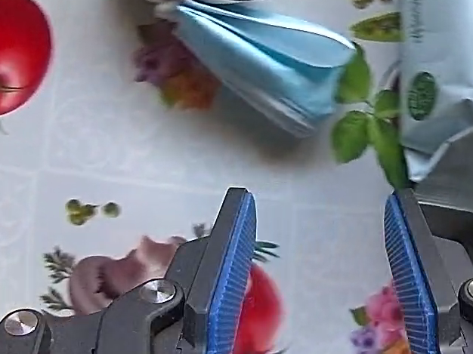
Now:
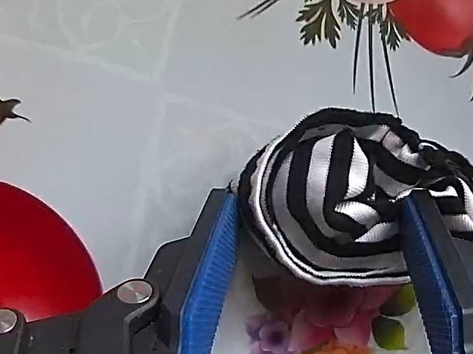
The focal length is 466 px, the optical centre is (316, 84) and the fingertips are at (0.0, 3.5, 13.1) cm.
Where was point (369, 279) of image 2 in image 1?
out of view
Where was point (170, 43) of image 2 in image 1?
out of view
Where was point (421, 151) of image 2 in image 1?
out of view
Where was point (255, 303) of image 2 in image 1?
[136, 43]
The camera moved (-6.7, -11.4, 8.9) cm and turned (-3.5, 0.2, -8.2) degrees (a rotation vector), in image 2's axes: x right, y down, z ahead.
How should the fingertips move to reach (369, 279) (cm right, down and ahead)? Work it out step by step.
Match in image 1: out of view, so can't triangulate
Depth by eye ≈ 11.3 cm
Right of the camera ≈ 1.4 cm
Down from the camera ≈ 5.1 cm
Offset = (right, down, depth) - fingertips = (1.4, 5.1, 11.3) - (0.0, 3.5, 13.1) = (1.4, 1.6, -1.8) cm
Would the fingertips close on that exact spot? maybe
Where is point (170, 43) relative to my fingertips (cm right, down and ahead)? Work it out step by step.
Match in image 1: out of view, so can't triangulate
Depth by eye ≈ 13.2 cm
Right of the camera ≈ -4.3 cm
Down from the camera ≈ -1.2 cm
Offset = (right, down, depth) - fingertips = (-4.3, -1.2, 13.2) - (0.0, 3.5, 13.1) = (-4.3, -4.7, 0.1) cm
Would the fingertips close on that exact spot? no
